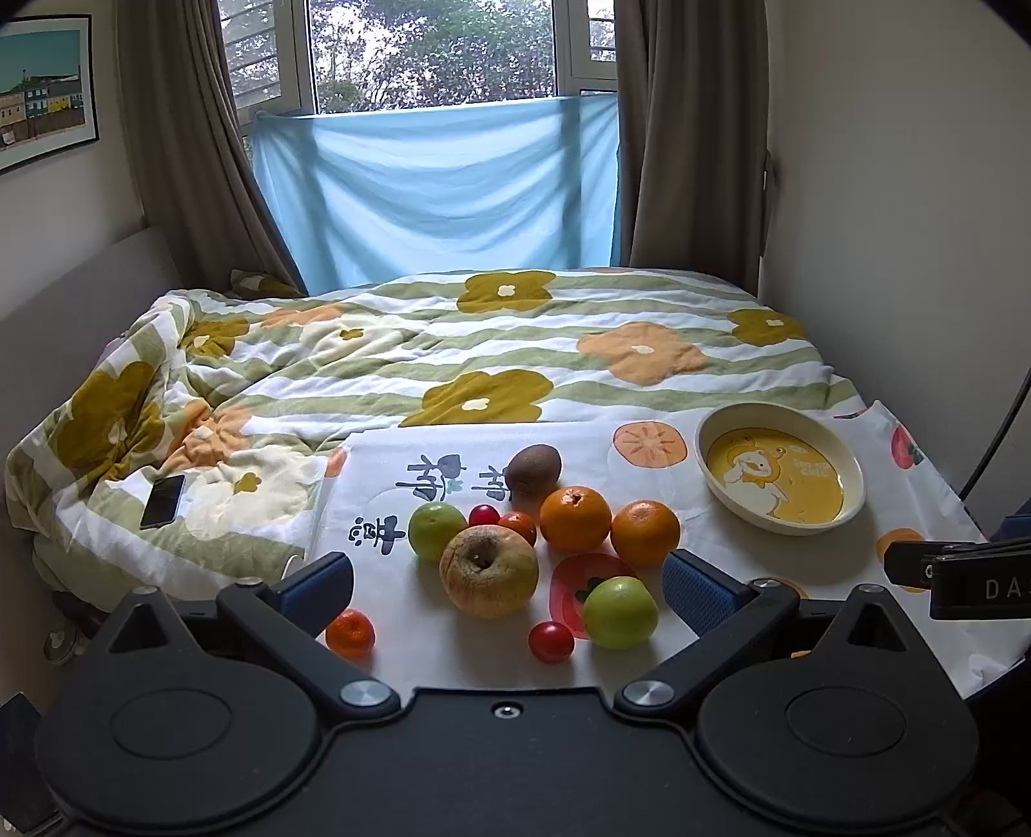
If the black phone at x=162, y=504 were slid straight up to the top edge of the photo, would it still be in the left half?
yes
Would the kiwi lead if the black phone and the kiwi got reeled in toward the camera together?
yes
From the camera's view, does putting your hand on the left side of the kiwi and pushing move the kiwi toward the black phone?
no
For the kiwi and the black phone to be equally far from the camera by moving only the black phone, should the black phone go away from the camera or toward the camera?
toward the camera
